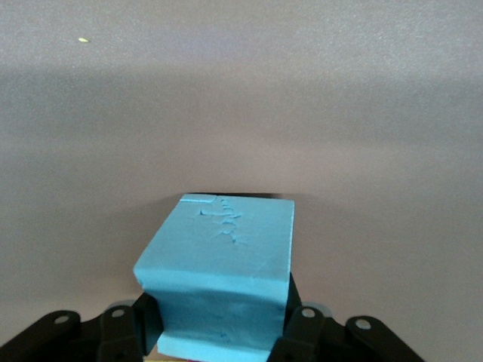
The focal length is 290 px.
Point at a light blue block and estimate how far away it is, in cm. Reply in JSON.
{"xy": [213, 267], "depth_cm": 11.2}
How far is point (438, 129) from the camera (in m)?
0.15
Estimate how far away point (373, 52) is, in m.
0.14
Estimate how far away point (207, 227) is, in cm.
13.3
